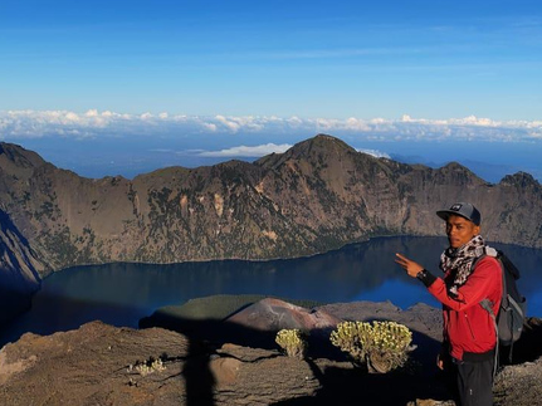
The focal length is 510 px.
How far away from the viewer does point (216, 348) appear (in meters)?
29.9

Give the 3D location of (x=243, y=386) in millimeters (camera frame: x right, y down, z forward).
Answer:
(-1258, 8235, 22319)

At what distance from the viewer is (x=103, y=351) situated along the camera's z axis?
2777 cm

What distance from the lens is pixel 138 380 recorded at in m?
23.6

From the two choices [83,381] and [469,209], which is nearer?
[469,209]

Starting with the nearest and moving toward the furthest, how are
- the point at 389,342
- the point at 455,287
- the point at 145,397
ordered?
1. the point at 455,287
2. the point at 145,397
3. the point at 389,342

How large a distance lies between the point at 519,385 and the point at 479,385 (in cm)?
937

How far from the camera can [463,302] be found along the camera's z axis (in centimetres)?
790

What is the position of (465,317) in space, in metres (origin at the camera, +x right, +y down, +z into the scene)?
(3.17, 1.89, 8.39)

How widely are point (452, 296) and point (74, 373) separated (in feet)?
73.6

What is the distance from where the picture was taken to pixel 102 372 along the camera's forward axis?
2509 centimetres

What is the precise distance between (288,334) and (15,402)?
15.4 metres

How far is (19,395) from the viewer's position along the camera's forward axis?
80.1 ft

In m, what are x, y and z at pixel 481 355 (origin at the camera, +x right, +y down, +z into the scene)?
(3.45, 2.53, 8.46)

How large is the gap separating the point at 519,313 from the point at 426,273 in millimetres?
1814

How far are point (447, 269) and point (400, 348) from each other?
1970 cm

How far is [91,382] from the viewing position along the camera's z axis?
24.1 m

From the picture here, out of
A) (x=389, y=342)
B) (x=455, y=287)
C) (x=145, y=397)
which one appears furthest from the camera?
(x=389, y=342)

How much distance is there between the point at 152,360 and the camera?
86.4ft

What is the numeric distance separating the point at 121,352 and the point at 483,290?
78.6ft

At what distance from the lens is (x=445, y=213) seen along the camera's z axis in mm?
8757

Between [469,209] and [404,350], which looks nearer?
[469,209]

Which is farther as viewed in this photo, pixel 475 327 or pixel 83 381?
pixel 83 381
